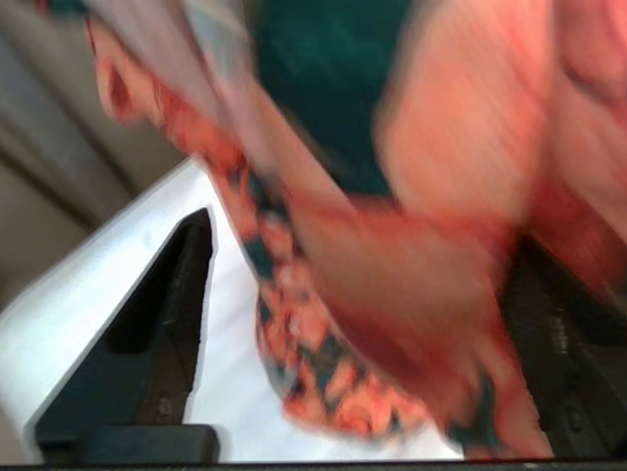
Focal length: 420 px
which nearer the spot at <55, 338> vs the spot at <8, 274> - the spot at <55, 338>
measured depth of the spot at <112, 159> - 50.5 inches
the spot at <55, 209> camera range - 51.8 inches
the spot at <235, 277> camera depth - 28.1 inches
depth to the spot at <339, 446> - 23.8 inches
